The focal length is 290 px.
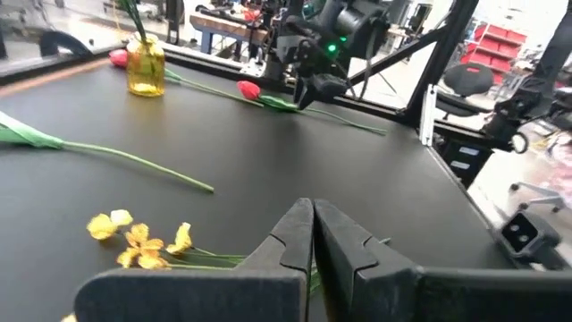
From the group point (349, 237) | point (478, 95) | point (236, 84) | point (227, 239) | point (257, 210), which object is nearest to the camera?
point (349, 237)

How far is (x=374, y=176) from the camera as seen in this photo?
1.488 ft

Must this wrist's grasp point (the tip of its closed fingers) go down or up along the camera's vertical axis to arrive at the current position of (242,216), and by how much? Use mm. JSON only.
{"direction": "down", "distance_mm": 37}

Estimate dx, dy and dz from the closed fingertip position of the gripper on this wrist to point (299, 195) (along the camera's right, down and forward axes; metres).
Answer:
(0.005, 0.021, 0.254)

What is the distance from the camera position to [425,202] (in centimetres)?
42.4

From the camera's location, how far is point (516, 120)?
0.702m

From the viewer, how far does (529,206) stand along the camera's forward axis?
2457 mm

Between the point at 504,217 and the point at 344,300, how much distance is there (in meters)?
2.718

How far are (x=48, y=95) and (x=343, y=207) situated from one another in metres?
0.463

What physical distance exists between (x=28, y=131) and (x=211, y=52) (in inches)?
60.50

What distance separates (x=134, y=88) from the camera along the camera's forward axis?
496mm

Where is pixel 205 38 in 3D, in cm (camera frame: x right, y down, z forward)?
(-48.1, -72.9, 167.3)

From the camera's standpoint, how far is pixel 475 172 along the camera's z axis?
763mm

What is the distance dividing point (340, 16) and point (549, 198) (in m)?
2.981

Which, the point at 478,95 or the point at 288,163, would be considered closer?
the point at 288,163

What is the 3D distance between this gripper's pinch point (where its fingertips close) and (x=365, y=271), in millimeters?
52

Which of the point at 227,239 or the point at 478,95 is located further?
the point at 478,95

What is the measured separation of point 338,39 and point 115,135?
36.5 centimetres

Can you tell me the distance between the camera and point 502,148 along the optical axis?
73.7 centimetres

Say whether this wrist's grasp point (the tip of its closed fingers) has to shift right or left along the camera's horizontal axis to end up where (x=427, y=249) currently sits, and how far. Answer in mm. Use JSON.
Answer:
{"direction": "right", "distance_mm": 152}

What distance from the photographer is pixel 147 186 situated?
12.23 inches

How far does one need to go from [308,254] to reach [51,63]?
0.631m

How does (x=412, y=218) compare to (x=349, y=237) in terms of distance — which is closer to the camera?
(x=349, y=237)

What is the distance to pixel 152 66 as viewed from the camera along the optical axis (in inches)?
19.33

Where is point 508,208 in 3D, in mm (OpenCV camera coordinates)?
(1789, 368, 2328)

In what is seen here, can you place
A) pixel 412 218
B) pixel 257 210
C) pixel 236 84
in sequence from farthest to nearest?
pixel 236 84
pixel 412 218
pixel 257 210

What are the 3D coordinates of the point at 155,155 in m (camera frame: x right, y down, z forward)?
(-0.167, -0.011, 0.365)
